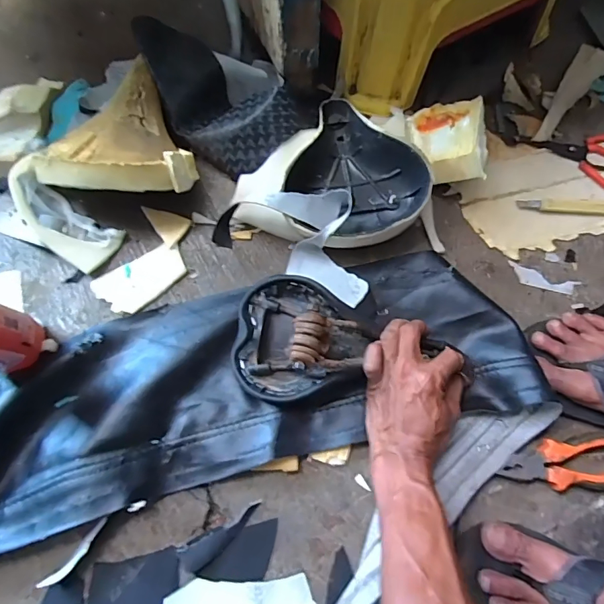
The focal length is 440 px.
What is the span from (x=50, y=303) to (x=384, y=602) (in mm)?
458

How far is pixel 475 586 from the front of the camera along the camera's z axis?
45.4cm

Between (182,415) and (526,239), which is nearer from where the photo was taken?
(182,415)

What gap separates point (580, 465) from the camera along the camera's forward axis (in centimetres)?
50.4

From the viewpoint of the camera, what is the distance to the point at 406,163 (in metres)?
0.534

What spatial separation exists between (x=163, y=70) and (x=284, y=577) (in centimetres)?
60.0

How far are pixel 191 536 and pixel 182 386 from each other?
0.148 m

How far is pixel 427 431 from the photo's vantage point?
0.433 meters

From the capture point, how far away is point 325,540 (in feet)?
1.542

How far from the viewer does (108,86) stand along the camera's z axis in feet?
1.896

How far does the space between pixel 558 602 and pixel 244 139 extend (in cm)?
58.5

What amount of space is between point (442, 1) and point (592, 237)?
356mm

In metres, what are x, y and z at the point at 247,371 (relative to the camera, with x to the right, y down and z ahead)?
(-0.061, 0.076, 0.496)

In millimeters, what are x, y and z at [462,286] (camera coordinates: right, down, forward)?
(195, -21, 534)

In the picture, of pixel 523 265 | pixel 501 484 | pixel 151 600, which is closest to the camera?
pixel 151 600

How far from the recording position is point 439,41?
0.521 meters

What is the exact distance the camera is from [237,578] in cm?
45.3

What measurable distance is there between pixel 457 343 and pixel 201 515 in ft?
1.107

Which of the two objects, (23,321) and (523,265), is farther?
(523,265)

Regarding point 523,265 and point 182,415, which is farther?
point 523,265

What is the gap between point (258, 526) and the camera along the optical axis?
0.469 m

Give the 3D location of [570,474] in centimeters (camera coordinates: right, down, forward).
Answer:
(28.4, 18.1, 48.3)

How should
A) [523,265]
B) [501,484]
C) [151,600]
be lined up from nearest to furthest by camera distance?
[151,600]
[501,484]
[523,265]
